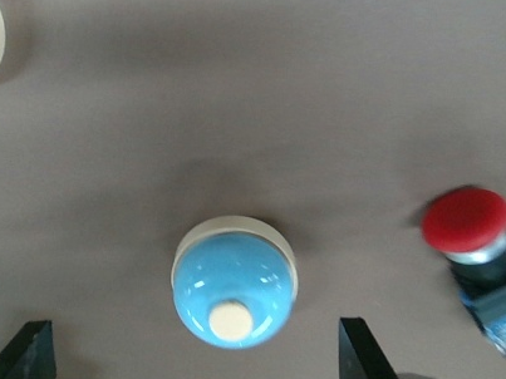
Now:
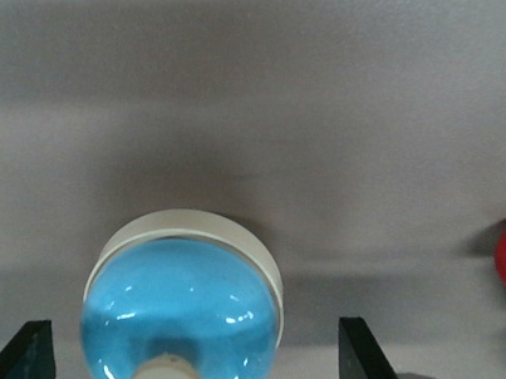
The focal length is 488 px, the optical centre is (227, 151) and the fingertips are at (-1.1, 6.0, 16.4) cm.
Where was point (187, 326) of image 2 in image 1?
[238, 285]
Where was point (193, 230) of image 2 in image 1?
[237, 228]
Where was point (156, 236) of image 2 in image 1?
[213, 234]
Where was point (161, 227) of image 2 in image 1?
[216, 228]
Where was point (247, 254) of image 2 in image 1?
[270, 239]
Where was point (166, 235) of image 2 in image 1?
[220, 232]
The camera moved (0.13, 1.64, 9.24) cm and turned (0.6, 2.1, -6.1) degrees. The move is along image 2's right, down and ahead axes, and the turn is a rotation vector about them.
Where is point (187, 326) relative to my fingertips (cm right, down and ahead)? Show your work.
Match in image 1: (238, 285)
Lens distortion: small
Without the rotation = (238, 285) rotated by (-0.6, -2.1, 6.1) degrees = (206, 290)
Disparity in y = 290 - 326 = -36 px
Pixels from centre = 290 - 151 = 139 px
Depth = (focal length * move down - pixels from centre * move ahead) / disparity = (488 * 1.64 - 139 * 9.24) / (-36) = (800.32 - 1284.36) / (-36) = -484.04 / (-36) = 13.4 cm
Right of the camera = (x - centre x) * depth / focal length = (187 - 227) * 13.4 / 488 = -1.1 cm
Down from the camera = (y - centre y) * depth / focal length = (326 - 151) * 13.4 / 488 = 4.8 cm
Offset = (right, down, depth) - fingertips = (-1.1, 4.8, 13.4) - (-1.1, 6.0, 16.4) = (0.0, -1.2, -3.0) cm
Is that point where the fingertips would close? maybe
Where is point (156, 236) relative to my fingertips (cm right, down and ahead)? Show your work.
Match in image 1: (213, 234)
Lens distortion: small
Without the rotation = (213, 234) rotated by (-0.6, -2.1, 6.1) degrees = (186, 237)
Disparity in x = 186 - 156 = 30 px
Pixels from centre = 186 - 227 = -41 px
Depth = (focal length * move right - pixels from centre * move ahead) / disparity = (488 * 0.13 - (-41) * 9.24) / 30 = (63.44 - (-378.84)) / 30 = 442.28 / 30 = 14.7 cm
Right of the camera = (x - centre x) * depth / focal length = (156 - 227) * 14.7 / 488 = -2.1 cm
Down from the camera = (y - centre y) * depth / focal length = (236 - 151) * 14.7 / 488 = 2.6 cm
Offset = (right, down, depth) - fingertips = (-2.1, 2.6, 14.7) - (-1.1, 6.0, 16.4) = (-1.0, -3.4, -1.7) cm
Is that point where the fingertips would close? no
